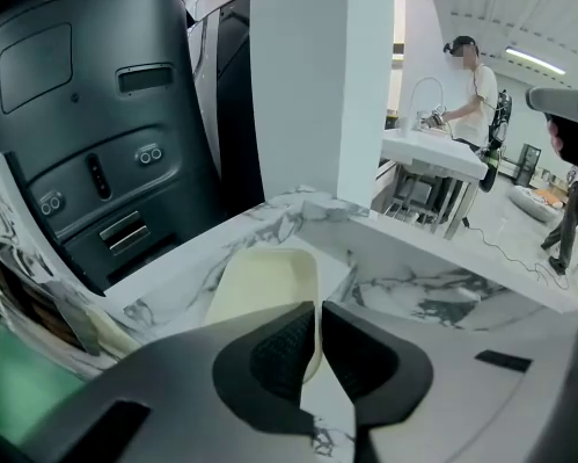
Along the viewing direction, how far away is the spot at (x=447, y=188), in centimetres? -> Around 97.6 centimetres.
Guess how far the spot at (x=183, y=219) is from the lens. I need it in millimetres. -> Roughly 433 millimetres.
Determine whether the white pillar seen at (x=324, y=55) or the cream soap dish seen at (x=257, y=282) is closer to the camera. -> The cream soap dish is closer to the camera.
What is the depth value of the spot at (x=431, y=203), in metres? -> About 1.182 metres from the camera.
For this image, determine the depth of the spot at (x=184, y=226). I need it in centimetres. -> The camera is 44.2 centimetres from the spot at (x=184, y=226).
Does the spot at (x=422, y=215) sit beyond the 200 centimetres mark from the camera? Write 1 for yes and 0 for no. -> 0
